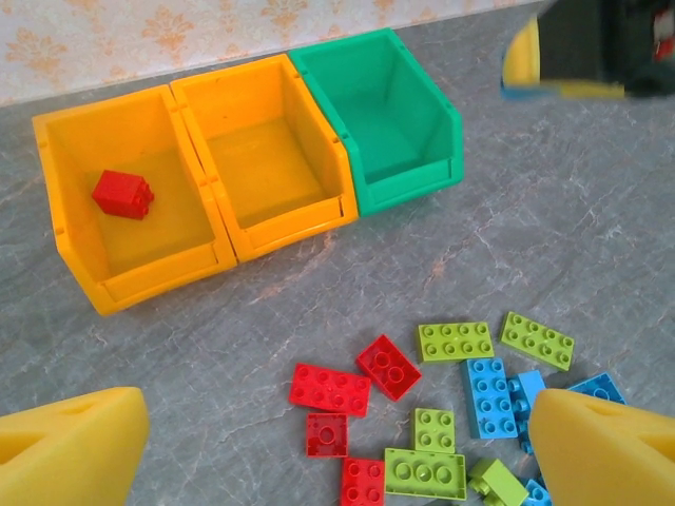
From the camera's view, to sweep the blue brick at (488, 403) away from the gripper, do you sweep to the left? no
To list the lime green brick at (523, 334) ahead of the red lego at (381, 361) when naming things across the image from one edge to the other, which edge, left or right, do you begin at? right
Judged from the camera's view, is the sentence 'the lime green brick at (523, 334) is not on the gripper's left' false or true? true
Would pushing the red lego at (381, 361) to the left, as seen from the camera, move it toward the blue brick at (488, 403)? no
